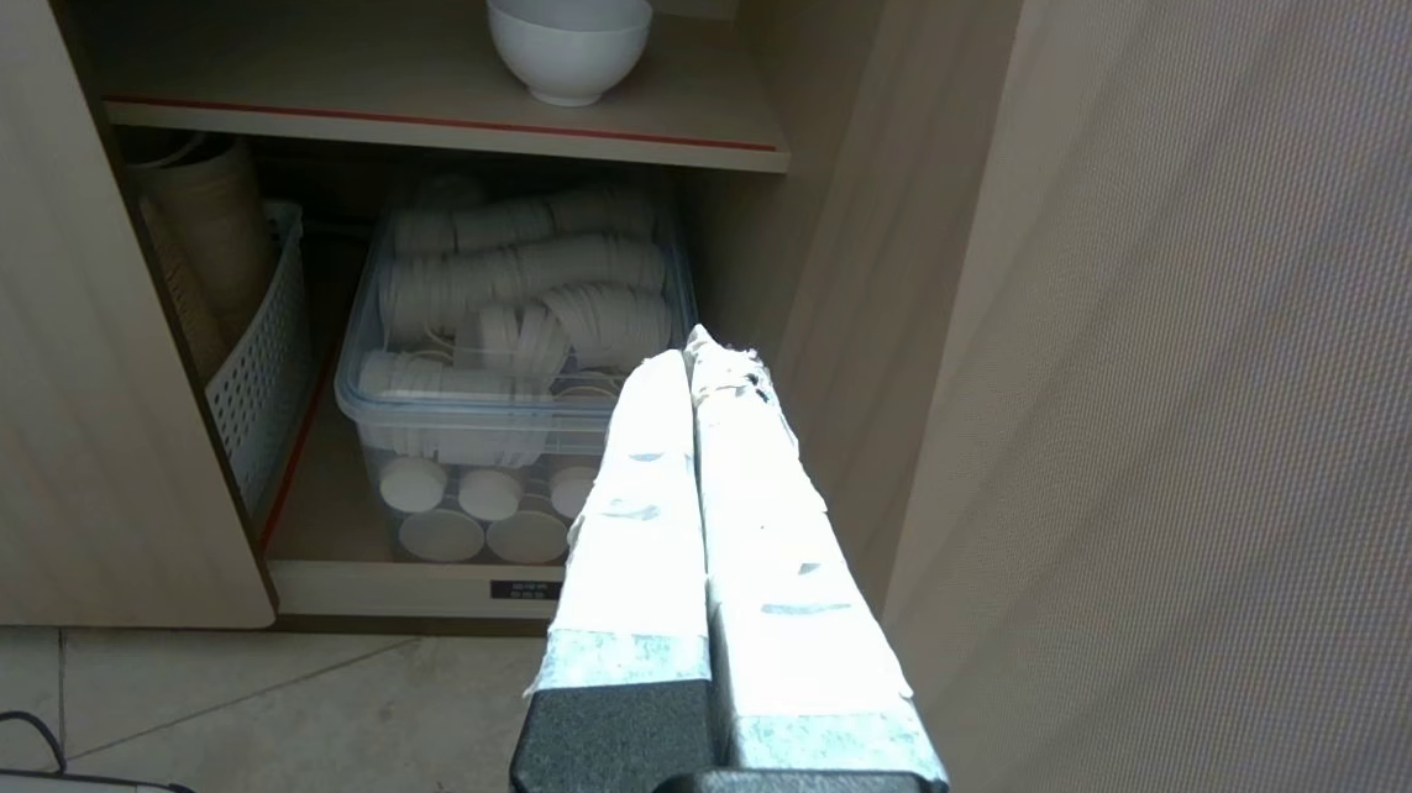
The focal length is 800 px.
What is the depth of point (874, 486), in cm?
41.9
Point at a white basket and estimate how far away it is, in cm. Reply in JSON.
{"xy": [256, 388], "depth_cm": 73.6}
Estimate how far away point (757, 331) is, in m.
0.613
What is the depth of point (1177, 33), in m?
0.231
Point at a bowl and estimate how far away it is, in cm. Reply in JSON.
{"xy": [547, 5], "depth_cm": 59.4}
